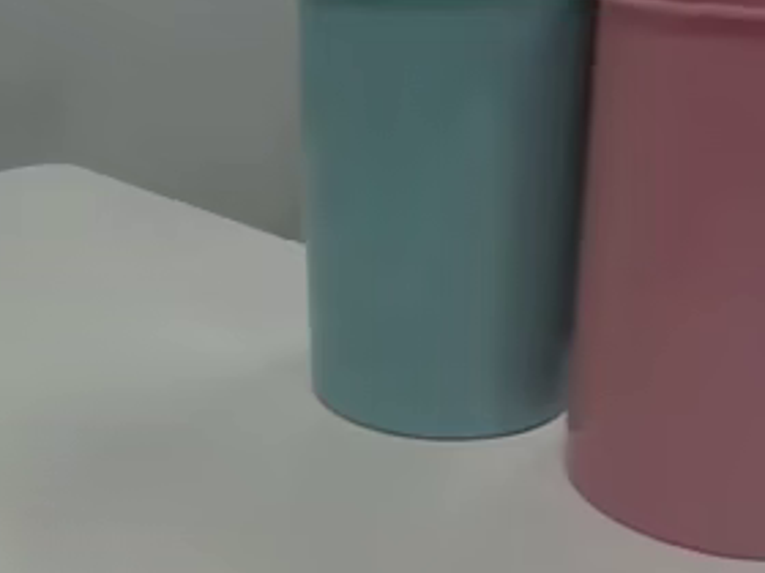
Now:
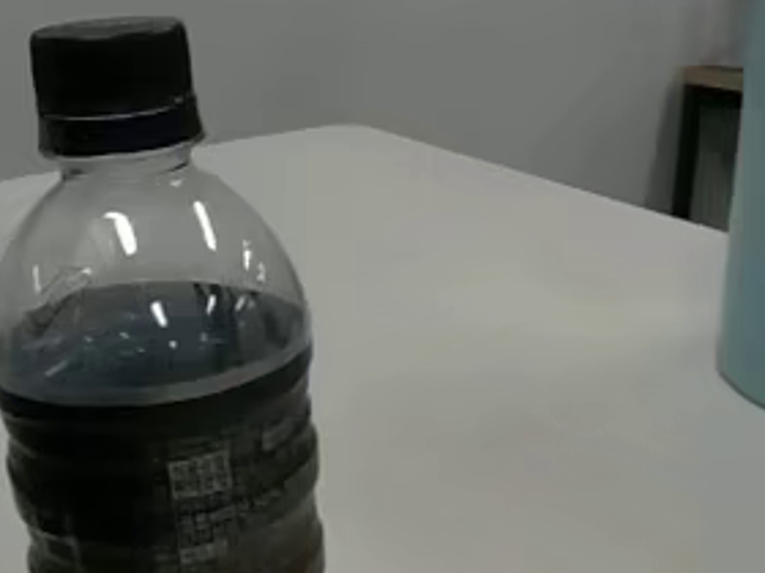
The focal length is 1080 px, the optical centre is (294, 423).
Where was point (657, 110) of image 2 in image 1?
hidden
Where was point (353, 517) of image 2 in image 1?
[2, 516]
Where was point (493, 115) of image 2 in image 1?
[214, 126]
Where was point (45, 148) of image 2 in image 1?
out of view
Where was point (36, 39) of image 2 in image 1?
out of view
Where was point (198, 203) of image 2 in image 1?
out of view
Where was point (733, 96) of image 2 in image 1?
hidden
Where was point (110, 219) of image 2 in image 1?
out of view
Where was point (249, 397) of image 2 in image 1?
out of view
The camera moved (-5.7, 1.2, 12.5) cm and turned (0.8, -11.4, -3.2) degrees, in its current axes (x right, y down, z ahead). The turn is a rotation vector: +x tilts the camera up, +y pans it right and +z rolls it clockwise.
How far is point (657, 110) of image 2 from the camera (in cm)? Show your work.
In image 1: hidden, so can't triangulate
Depth: about 187.4 cm
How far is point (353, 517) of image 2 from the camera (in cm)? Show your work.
In image 1: (2, 516)
Lens distortion: small
Corrected for the turn = (2, 516) rotated by (-0.8, 11.4, 3.2) degrees = (218, 518)
Shift in x = 218 - 353 = -135 px
Pixels from centre = 218 - 294 = -76 px
Depth = (focal length * move right - pixels from centre * move ahead) / shift = (1080 * (-5.7) - (-76) * 12.5) / (-135) = (-6156 - (-950)) / (-135) = -5206 / (-135) = 38.6 cm
